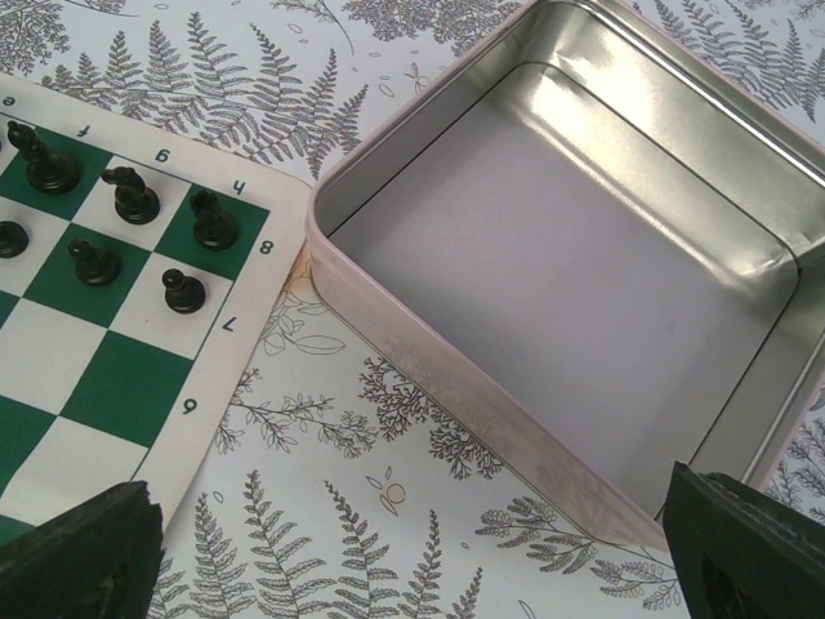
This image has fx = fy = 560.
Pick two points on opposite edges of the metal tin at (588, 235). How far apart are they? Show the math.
Physical size ≈ 18.7 cm
Edges: (425, 91), (798, 420)
Size in the image = sqrt((798 - 425)^2 + (420 - 91)^2) = 497 px
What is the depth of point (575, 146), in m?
0.286
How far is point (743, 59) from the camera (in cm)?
32.4
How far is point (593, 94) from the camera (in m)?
0.287
